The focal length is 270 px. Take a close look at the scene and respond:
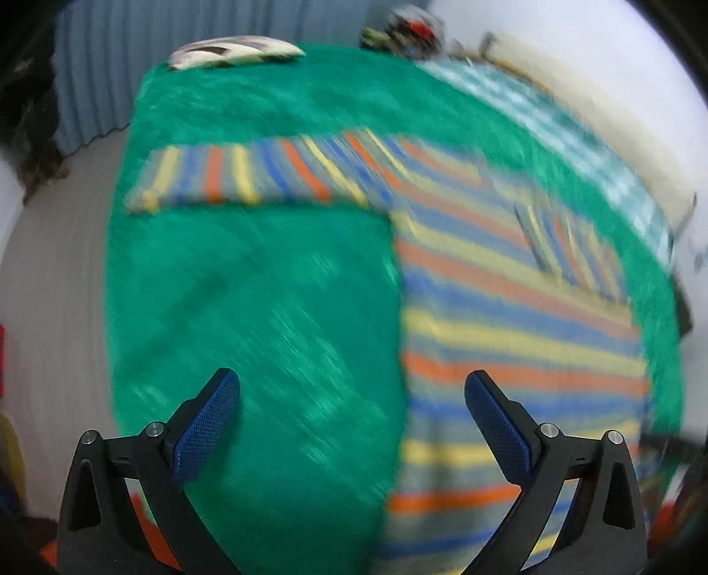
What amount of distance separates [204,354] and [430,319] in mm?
131

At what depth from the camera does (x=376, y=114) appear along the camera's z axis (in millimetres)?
352

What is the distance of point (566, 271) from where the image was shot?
0.785 ft

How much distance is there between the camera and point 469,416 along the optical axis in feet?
0.428

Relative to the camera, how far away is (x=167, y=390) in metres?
0.109

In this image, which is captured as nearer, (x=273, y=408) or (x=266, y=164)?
(x=273, y=408)

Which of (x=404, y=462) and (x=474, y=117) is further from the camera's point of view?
(x=474, y=117)

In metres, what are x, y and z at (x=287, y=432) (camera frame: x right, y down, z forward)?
(-0.028, 0.064, 0.111)

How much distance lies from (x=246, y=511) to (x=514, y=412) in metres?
0.116

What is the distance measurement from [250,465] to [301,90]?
516mm

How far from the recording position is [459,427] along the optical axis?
126 mm

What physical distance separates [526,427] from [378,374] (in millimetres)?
84

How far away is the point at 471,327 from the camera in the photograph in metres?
0.167

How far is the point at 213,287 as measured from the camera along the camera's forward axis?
144 mm

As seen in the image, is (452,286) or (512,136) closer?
(452,286)

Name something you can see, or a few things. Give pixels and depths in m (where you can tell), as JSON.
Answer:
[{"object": "green bedspread", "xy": [266, 310], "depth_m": 0.144}, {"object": "patterned pillow", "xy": [235, 51]}]

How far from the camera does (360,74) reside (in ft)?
1.777

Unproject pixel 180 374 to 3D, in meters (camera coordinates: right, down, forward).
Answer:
(-0.085, 0.041, 0.114)
